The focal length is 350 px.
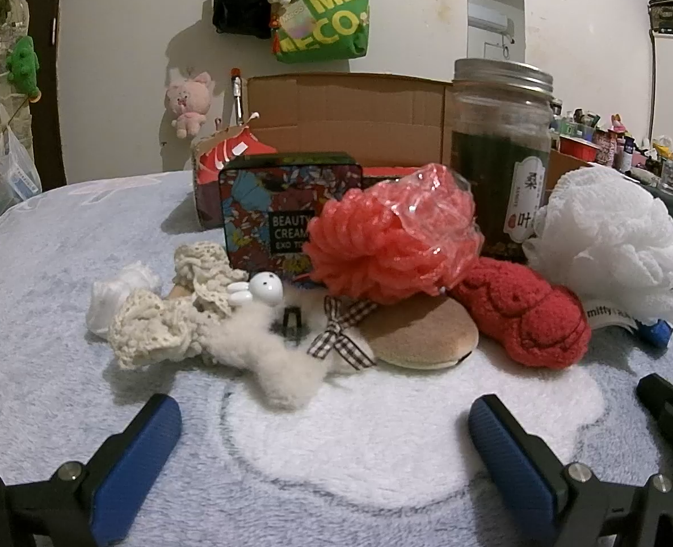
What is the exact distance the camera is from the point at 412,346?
13.1cm

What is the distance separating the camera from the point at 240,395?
11.5cm

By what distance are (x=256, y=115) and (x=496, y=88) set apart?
1.173 feet

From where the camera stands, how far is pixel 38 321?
0.14 metres

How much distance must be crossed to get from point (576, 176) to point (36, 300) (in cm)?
32.0

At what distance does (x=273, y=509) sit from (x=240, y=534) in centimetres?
1.2

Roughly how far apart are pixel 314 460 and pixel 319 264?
0.237 feet

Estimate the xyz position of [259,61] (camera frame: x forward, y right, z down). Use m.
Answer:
(1.121, -0.280, -0.807)

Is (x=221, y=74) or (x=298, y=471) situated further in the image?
(x=221, y=74)

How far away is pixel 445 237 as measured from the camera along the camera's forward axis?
0.13 metres

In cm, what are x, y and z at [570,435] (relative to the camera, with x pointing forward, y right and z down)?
(9.6, 8.6, 5.7)

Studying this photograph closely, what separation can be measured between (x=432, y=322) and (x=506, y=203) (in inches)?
3.00

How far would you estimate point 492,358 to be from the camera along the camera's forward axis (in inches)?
5.31

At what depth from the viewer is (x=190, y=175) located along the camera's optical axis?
0.45 meters

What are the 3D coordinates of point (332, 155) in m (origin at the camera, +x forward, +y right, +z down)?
(0.181, -0.002, -0.064)

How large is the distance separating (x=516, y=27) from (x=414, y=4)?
0.47m

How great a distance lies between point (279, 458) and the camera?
0.09 m

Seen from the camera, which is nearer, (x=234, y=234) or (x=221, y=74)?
(x=234, y=234)

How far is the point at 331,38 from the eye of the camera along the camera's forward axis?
3.125ft

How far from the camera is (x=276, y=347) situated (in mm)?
119

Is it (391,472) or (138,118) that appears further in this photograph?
(138,118)

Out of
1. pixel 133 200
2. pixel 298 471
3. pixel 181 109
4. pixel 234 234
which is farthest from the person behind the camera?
pixel 181 109

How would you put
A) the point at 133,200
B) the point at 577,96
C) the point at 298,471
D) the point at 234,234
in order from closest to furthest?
the point at 298,471 < the point at 234,234 < the point at 133,200 < the point at 577,96
